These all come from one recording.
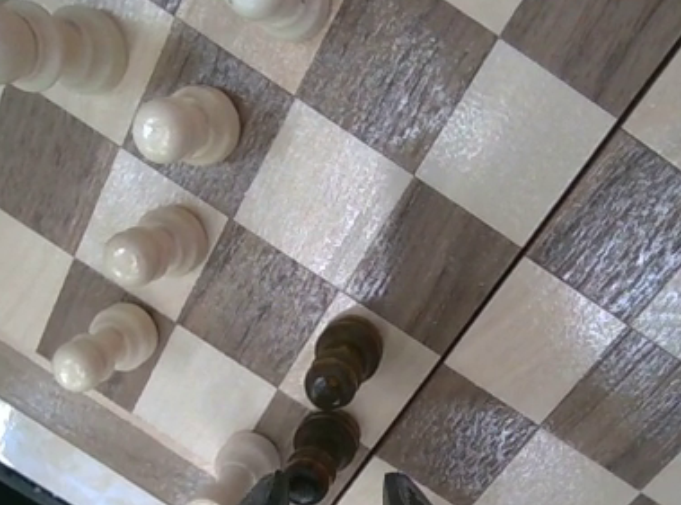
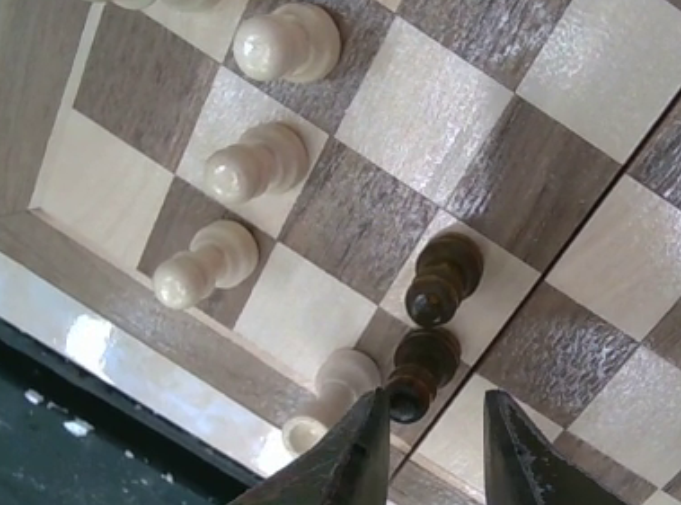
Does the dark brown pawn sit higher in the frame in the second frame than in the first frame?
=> yes
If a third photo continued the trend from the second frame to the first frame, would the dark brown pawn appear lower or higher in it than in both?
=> lower
